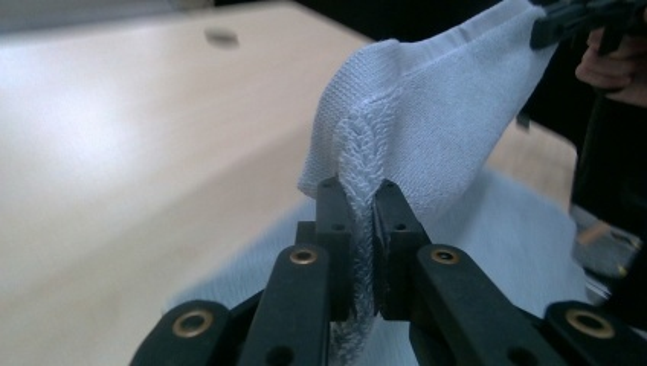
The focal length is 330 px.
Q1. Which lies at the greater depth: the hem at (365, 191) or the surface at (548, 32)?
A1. surface at (548, 32)

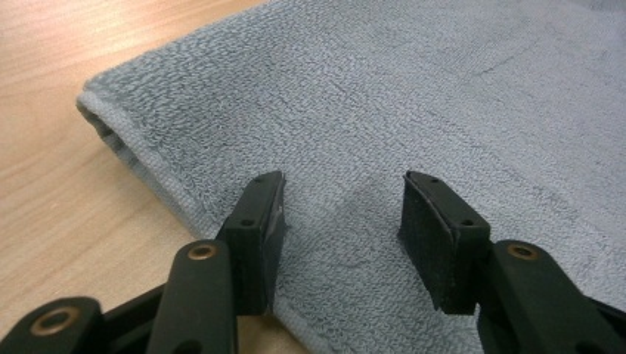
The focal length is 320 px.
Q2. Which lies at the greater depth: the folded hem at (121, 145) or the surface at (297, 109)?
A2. surface at (297, 109)

